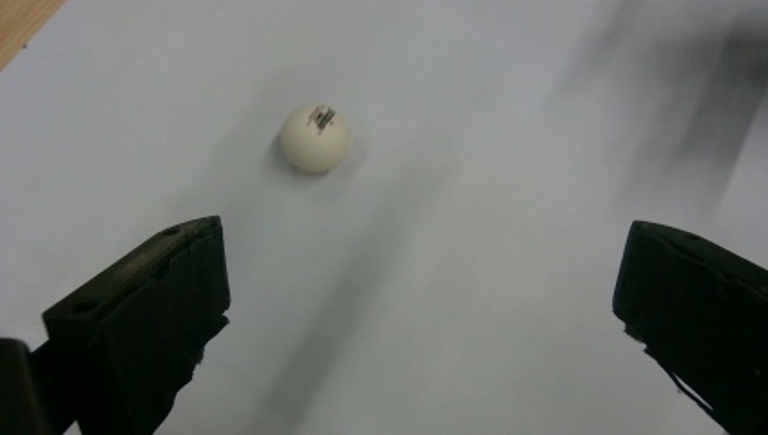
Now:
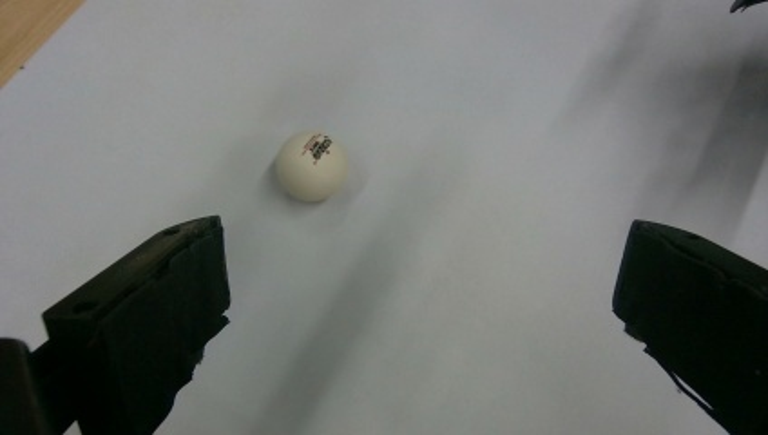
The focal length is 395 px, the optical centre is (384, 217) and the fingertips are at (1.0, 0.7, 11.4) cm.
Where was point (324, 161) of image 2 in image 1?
[327, 132]
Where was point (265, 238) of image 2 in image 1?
[270, 211]
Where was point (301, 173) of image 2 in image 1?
[306, 143]
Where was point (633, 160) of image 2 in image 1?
[620, 140]
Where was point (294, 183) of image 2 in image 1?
[299, 154]
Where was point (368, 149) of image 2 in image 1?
[369, 123]
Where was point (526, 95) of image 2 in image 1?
[519, 72]
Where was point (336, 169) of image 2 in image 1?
[338, 140]
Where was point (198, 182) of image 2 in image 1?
[202, 158]
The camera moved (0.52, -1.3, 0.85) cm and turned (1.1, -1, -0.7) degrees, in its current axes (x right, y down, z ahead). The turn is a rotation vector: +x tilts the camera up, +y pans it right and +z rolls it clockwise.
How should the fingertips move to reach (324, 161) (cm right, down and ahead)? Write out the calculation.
Same point in image 1: (327, 132)
Lens distortion: small
With the camera's turn undone = (327, 132) rotated by (-1.1, 1, 0.7) degrees = (335, 139)
Disparity in y = 139 − 161 = -22 px
Pixels from centre = 139 − 217 = -78 px
Depth = (focal length × move down − pixels from centre × move ahead) / disparity = (395 × (-1.3) − (-78) × 0.85) / (-22) = (-513.5 − (-66.3)) / (-22) = -447.2 / (-22) = 20.3 cm
Right of the camera = (x − centre x) × depth / focal length = (324 − 384) × 20.3 / 395 = -3.1 cm
Down from the camera = (y − centre y) × depth / focal length = (161 − 217) × 20.3 / 395 = -2.9 cm
From the fingertips = (right, down, depth) − fingertips = (-3.1, -2.9, 20.3) − (1.0, 0.7, 11.4) = (-4.1, -3.6, 8.9) cm
If I closed now, would that point be between the fingertips? no
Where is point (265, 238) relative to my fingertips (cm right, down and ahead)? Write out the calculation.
Same point in image 1: (270, 211)
Lens distortion: small
With the camera's turn undone = (270, 211) rotated by (-1.1, 1, 0.7) degrees = (277, 217)
Disparity in y = 217 − 238 = -21 px
Pixels from centre = 217 − 217 = 0 px
Depth = (focal length × move down − pixels from centre × move ahead) / disparity = (395 × (-1.3) − 0 × 0.85) / (-21) = (-513.5 − 0) / (-21) = -513.5 / (-21) = 24.5 cm
Right of the camera = (x − centre x) × depth / focal length = (265 − 384) × 24.5 / 395 = -7.4 cm
Down from the camera = (y − centre y) × depth / focal length = (238 − 217) × 24.5 / 395 = 1.3 cm
From the fingertips = (right, down, depth) − fingertips = (-7.4, 1.3, 24.5) − (1.0, 0.7, 11.4) = (-8.4, 0.6, 13.1) cm
If I closed now, would that point be between the fingertips? no
